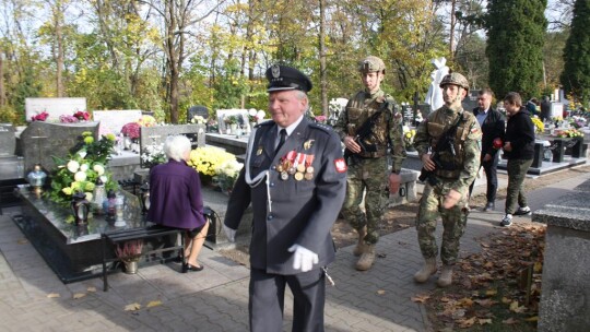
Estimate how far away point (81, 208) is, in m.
5.289
